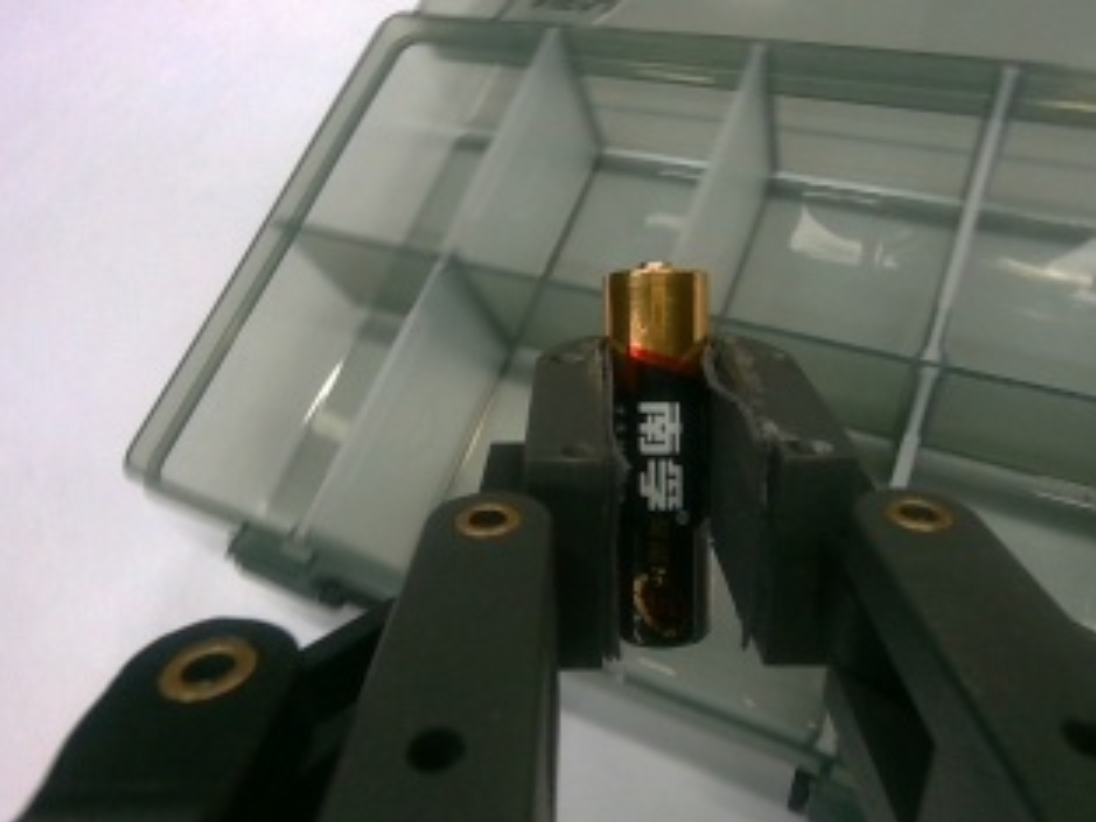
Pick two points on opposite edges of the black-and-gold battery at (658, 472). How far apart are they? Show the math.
Physical size: about 4.6 cm
Opposite edges: (656, 263), (660, 645)
Apparent size = sqrt((660 - 656)^2 + (645 - 263)^2) = 382 px
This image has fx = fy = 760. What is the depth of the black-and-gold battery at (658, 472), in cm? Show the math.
Depth = focal length * physical size / apparent size = 760 * 4.6 / 382 = 9.2 cm
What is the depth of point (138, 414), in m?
0.219
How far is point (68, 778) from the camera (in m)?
0.049
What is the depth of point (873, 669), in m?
0.072
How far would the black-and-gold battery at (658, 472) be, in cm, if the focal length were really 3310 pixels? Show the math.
Depth = focal length * physical size / apparent size = 3310 * 4.6 / 382 = 39.9 cm
